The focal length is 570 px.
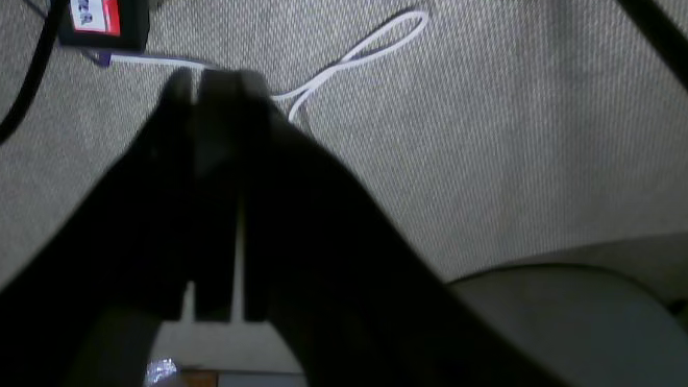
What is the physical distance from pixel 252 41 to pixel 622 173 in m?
0.57

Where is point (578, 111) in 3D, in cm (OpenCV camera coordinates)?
(28.7, -10.6, 79.3)

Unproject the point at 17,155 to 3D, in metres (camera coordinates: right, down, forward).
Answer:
(-0.451, -0.051, 0.720)

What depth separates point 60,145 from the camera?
717 millimetres

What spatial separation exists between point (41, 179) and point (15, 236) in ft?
0.51

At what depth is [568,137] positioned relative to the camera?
829mm

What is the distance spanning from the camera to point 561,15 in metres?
0.68

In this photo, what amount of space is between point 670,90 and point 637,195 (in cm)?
20.1

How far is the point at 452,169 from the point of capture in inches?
33.68

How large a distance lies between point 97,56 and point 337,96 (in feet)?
0.97

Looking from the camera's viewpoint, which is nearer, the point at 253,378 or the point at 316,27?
the point at 316,27

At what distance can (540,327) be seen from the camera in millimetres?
1008

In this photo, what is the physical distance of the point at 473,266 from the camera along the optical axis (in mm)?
1047

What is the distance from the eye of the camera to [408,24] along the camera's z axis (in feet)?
2.16

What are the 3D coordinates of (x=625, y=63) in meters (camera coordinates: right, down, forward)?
(0.322, -0.155, 0.745)

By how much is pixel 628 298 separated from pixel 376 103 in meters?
0.60

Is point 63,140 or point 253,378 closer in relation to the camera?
point 63,140

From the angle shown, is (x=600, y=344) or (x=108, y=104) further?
(x=600, y=344)

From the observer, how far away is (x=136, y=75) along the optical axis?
65.1 cm

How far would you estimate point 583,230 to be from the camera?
993 mm

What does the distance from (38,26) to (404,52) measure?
0.43 metres
